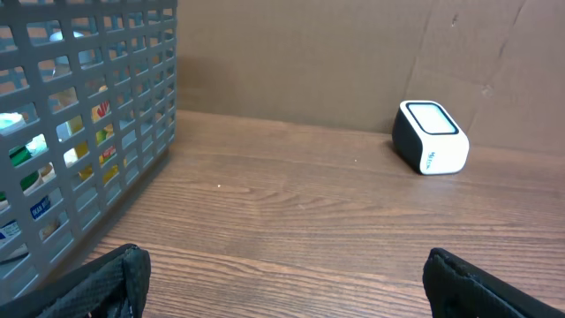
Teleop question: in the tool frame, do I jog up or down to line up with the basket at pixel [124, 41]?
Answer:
up
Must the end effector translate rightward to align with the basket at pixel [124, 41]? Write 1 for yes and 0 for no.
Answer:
0
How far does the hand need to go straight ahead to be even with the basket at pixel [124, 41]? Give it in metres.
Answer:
0.211
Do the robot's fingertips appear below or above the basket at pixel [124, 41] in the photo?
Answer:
below
